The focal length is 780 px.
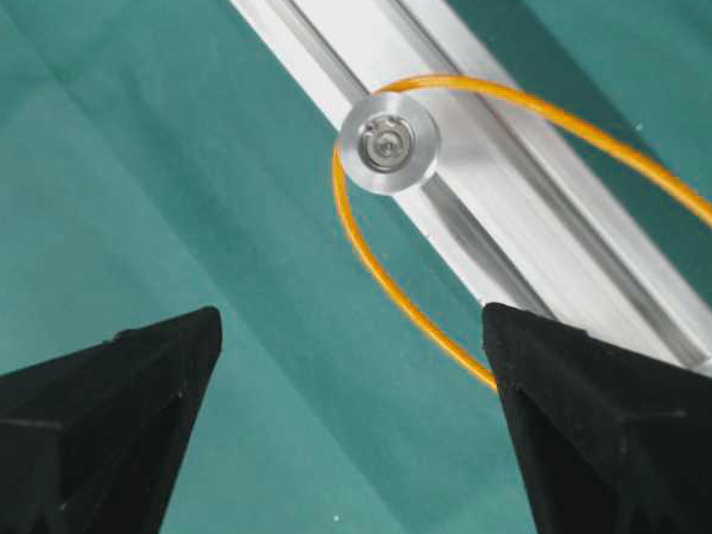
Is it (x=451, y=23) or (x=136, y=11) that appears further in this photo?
(x=136, y=11)

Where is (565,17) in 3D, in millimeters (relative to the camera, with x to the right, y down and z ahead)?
(81, -96, 304)

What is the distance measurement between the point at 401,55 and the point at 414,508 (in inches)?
7.27

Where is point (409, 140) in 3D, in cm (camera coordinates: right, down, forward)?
(1.7, -4.0, 24.9)

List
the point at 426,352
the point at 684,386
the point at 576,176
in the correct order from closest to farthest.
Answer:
the point at 684,386 < the point at 576,176 < the point at 426,352

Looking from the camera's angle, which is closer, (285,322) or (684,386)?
(684,386)

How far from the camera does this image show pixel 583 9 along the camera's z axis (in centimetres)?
30.2

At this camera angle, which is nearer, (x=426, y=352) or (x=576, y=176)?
(x=576, y=176)

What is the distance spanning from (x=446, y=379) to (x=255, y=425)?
0.293 ft

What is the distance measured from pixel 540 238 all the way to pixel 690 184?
0.208ft

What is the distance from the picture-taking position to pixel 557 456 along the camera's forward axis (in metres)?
0.13

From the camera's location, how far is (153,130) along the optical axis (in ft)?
1.15

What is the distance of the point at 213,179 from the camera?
1.132ft

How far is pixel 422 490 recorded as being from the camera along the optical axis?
32.8 cm

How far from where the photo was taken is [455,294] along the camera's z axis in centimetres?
32.1

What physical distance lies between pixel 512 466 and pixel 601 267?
0.09m

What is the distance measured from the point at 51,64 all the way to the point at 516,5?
0.21 m

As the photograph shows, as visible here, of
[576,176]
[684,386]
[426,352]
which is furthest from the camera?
[426,352]

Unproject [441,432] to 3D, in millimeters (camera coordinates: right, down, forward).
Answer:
(36, 69, 325)

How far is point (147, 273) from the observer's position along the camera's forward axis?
35.6cm

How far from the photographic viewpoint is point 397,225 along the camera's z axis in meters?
0.33

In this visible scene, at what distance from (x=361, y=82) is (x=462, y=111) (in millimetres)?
40

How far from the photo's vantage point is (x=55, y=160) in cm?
36.4
